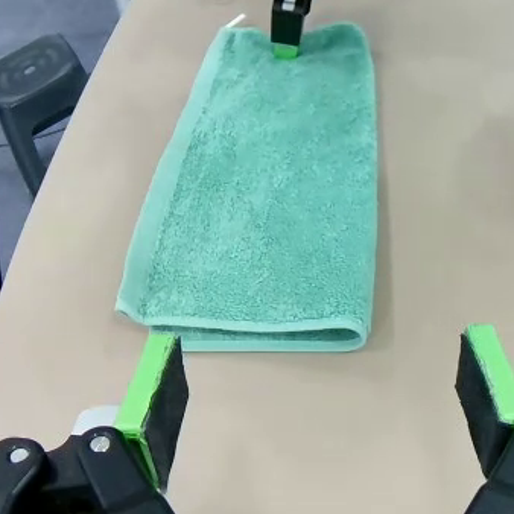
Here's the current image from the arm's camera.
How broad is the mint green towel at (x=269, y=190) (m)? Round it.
0.18 meters
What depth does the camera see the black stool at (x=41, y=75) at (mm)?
1312 millimeters
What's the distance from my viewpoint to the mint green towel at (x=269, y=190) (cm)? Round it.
43 centimeters
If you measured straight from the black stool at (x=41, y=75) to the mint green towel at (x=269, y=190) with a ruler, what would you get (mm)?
1168 millimeters
